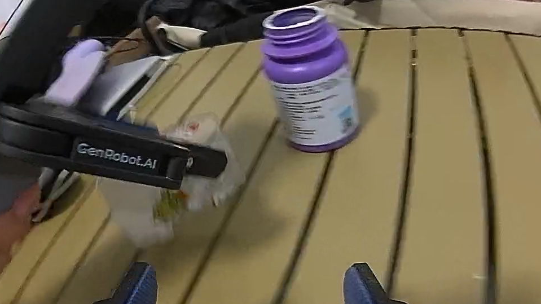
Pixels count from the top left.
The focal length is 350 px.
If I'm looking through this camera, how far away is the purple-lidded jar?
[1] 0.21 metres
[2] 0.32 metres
[1] 0.21 metres
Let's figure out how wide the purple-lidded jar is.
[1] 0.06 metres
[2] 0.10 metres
[1] 0.06 metres
